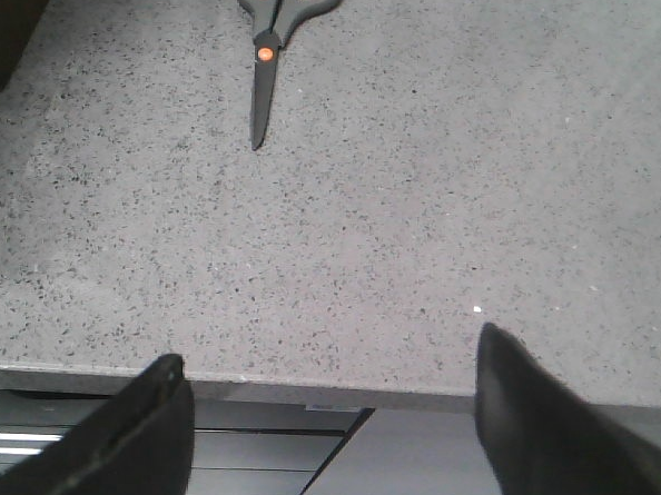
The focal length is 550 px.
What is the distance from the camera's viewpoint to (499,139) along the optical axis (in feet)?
1.25

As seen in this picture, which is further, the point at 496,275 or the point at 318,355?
the point at 496,275

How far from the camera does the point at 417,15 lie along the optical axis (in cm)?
43.8

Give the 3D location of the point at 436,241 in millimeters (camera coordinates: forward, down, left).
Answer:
(332, -3, -64)

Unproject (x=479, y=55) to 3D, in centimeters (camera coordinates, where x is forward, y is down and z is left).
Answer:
(42.4, -14.9, -11.5)

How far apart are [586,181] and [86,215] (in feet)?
1.04

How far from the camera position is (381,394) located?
287 millimetres

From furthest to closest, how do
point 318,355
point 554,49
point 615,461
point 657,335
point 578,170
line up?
point 554,49, point 578,170, point 657,335, point 318,355, point 615,461

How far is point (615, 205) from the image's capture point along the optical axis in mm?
367

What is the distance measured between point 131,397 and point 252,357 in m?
0.19

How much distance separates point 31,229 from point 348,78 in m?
0.23

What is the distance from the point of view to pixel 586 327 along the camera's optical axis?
31.8 centimetres

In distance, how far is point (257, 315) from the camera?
0.29m

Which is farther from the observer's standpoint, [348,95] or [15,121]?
[348,95]

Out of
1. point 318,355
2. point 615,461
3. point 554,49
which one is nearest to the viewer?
point 615,461

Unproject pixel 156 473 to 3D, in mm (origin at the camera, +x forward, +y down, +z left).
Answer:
(94, 38, 30)

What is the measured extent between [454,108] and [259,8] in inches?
6.30

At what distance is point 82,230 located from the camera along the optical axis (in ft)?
0.99

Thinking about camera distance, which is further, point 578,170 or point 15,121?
point 578,170

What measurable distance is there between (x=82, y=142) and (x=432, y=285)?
8.84 inches

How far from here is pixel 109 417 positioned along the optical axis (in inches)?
3.41

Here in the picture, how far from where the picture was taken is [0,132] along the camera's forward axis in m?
0.33

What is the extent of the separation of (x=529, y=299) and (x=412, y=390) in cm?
9.3
